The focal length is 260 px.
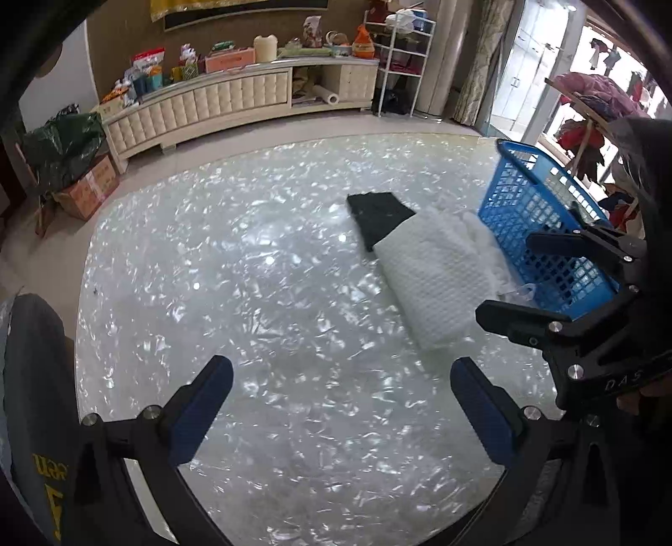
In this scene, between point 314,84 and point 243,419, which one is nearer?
point 243,419

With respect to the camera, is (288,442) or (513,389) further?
(513,389)

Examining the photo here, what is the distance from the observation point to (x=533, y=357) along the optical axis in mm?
237

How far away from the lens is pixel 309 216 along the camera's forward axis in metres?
0.317

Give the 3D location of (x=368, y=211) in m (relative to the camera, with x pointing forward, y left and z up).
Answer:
(0.317, -0.037, 0.088)

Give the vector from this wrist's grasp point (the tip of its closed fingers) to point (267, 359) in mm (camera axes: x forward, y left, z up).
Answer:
(88, 64, -37)

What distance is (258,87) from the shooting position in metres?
1.080

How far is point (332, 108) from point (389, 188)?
1410mm

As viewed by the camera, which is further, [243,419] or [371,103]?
[371,103]

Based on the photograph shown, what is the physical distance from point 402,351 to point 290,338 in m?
0.107

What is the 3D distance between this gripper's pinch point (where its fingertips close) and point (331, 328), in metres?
0.112

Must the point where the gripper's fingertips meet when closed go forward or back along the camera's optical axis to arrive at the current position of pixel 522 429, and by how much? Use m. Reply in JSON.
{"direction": "back", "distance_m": 0.075}

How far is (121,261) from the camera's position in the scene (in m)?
0.251

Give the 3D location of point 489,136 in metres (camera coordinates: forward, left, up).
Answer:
(1.658, -1.276, 1.222)

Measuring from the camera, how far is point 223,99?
3.415 ft

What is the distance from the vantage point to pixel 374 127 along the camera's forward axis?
1.383 m

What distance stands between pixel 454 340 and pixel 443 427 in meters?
0.089

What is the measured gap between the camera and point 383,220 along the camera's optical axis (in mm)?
311

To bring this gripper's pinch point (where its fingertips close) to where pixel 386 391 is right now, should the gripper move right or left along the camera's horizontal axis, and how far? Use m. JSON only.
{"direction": "right", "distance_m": 0.043}

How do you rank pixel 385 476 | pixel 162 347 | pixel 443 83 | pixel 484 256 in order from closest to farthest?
1. pixel 385 476
2. pixel 162 347
3. pixel 484 256
4. pixel 443 83

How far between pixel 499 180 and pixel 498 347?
0.704 ft

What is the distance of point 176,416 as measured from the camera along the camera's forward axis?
62 millimetres

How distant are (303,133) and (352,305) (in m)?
1.311

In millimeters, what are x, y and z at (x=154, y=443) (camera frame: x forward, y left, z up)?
(48, 53, -47)

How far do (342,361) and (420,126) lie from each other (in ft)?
5.953

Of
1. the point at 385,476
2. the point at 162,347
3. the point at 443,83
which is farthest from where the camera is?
the point at 443,83

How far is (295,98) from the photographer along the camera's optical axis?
4.303 ft
